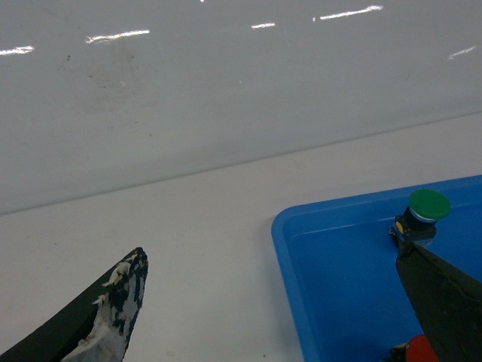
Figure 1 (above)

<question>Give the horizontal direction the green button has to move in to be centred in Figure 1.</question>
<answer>left</answer>
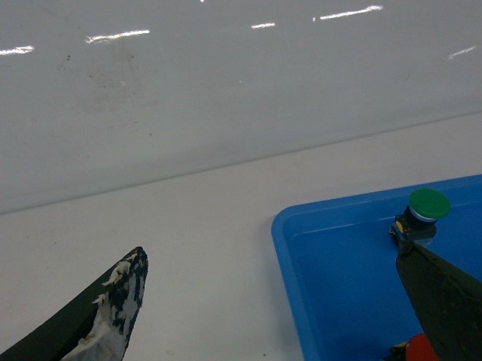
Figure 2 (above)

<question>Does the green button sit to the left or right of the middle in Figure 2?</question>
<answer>right</answer>
